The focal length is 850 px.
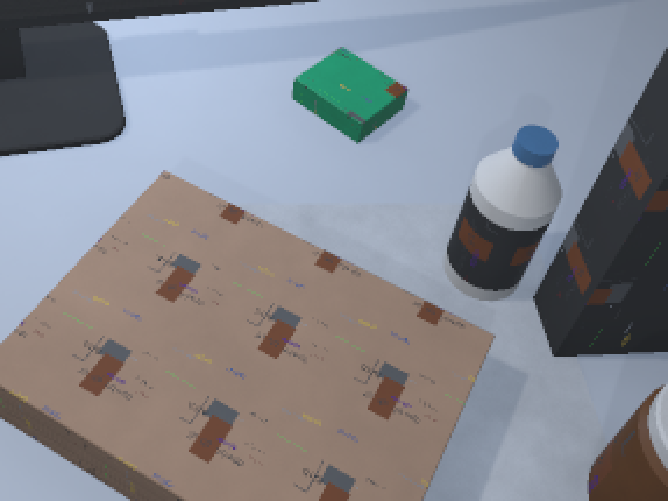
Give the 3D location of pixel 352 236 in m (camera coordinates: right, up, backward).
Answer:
(0.015, 0.013, -0.724)

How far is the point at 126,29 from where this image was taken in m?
0.849

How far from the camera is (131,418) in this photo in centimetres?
54.2

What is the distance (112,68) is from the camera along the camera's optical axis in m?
0.796

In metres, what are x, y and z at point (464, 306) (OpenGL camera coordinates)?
(0.104, -0.043, -0.696)

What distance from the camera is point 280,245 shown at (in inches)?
25.11

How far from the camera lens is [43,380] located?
21.56 inches

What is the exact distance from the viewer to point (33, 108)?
751 mm

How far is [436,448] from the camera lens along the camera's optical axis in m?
0.559

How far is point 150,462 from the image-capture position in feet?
1.728

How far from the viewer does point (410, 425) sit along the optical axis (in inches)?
22.28
